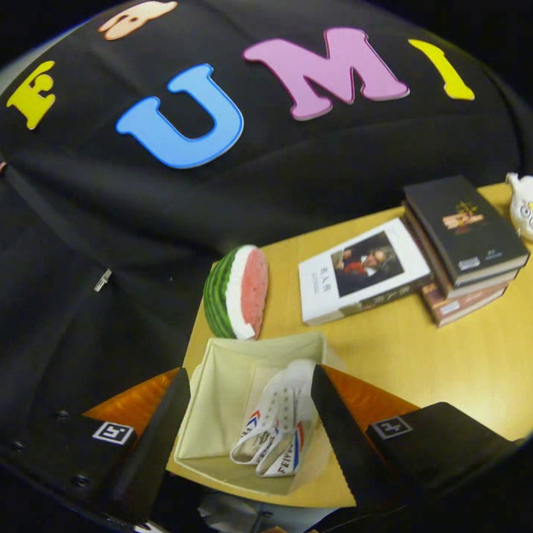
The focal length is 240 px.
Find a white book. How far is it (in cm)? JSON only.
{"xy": [371, 270], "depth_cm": 43.5}
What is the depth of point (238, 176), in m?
0.66
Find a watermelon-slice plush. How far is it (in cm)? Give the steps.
Location: (235, 285)
Endpoints: (205, 288), (265, 294)
Apparent size = √((265 - 205)² + (294 - 288)²) = 60 px
True size ≈ 14.5 cm
Depth = focal length × true size / apparent size = 240 × 14.5 / 60 = 58.0 cm
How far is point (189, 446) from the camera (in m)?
0.30
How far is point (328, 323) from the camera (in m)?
0.48
